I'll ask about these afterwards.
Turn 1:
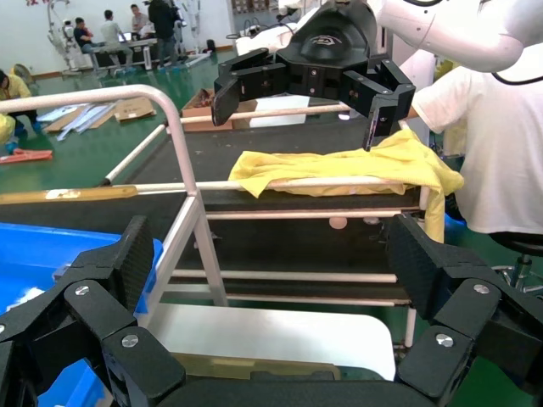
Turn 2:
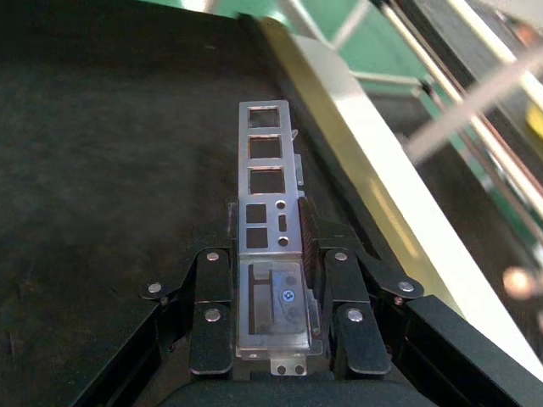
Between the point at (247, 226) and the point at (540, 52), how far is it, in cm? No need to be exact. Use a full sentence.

distance from the point at (540, 52) to the point at (247, 226) is roughly 49 cm

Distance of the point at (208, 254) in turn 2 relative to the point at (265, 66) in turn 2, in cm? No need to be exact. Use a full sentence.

The actual distance between the point at (265, 66) in turn 2 and the point at (208, 254) in turn 2 is close to 30 cm.

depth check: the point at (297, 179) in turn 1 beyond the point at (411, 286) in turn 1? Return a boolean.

true

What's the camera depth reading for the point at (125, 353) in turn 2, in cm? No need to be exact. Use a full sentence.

The depth of the point at (125, 353) in turn 2 is 8 cm.

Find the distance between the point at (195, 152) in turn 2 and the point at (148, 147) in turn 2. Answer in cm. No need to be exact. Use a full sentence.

The real-world distance between the point at (195, 152) in turn 2 and the point at (148, 147) in turn 2 is approximately 4 cm.

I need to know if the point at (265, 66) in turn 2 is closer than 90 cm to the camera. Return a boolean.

true

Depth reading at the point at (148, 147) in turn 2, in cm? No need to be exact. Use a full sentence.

The camera sees the point at (148, 147) in turn 2 at a depth of 25 cm.

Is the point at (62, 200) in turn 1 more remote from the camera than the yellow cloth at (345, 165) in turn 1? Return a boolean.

false

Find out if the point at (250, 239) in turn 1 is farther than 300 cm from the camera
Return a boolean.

false

